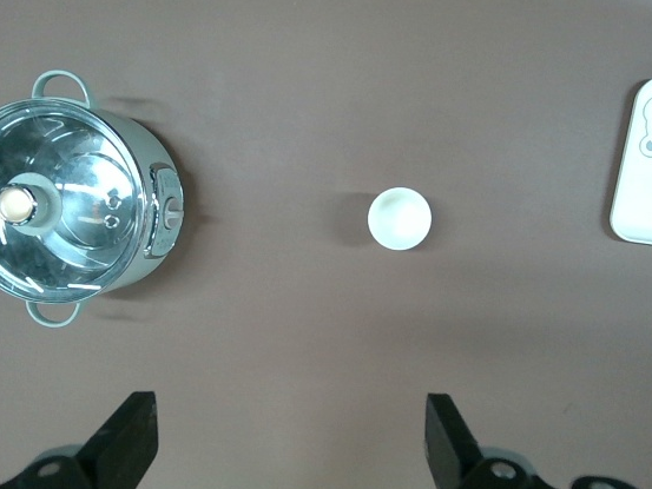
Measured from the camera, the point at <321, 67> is 63.1 centimeters away.
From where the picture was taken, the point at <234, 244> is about 66.3 centimeters away.
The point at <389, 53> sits 62.5 centimeters from the camera.
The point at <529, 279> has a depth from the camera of 64.9 centimeters.
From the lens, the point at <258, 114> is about 64.2 centimeters away.
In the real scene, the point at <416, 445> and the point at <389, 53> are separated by 56.9 centimeters, point to point.
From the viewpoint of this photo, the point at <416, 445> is 68.3 centimeters away.
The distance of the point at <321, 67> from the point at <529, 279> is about 41.8 centimeters.
